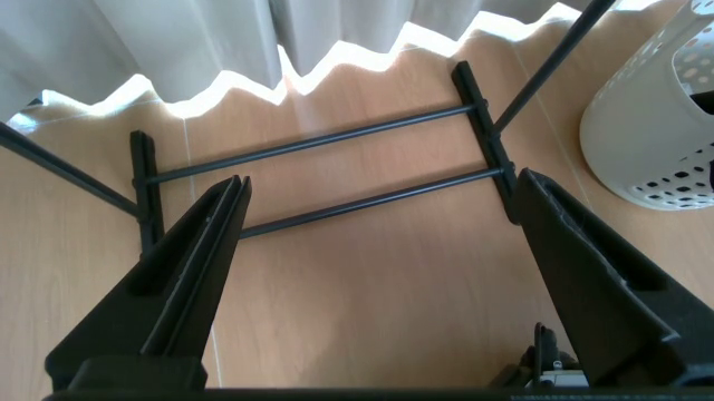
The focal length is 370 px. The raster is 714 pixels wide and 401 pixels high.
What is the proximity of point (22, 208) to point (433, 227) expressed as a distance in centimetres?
84.2

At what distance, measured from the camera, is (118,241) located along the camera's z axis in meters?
0.722

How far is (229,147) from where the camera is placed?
31.52 inches

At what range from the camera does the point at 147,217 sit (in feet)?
2.315

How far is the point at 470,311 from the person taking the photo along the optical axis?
2.316 ft

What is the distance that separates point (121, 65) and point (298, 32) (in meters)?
0.364

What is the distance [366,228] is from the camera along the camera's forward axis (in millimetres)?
752

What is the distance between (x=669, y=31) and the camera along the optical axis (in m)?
0.564

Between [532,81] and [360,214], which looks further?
[360,214]

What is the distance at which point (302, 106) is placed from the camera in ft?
2.765

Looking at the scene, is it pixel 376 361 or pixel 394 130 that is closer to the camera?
pixel 376 361

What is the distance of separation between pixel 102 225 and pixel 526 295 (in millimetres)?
863

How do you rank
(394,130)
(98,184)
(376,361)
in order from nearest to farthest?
(98,184) < (376,361) < (394,130)

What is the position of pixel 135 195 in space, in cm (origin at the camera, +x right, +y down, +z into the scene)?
(-45.0, -0.7, 74.8)

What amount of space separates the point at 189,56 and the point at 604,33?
1021 millimetres

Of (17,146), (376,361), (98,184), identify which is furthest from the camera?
(376,361)

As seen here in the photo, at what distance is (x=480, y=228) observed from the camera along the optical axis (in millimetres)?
762

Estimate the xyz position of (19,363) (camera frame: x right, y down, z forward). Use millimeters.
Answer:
(-587, 291, 636)

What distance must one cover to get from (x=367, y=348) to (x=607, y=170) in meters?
0.613

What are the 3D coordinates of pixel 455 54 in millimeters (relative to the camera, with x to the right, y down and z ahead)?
(254, -361, 907)

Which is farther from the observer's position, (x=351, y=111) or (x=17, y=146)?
(x=351, y=111)

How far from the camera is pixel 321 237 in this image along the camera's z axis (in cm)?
74.3

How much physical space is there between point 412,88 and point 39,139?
837 millimetres
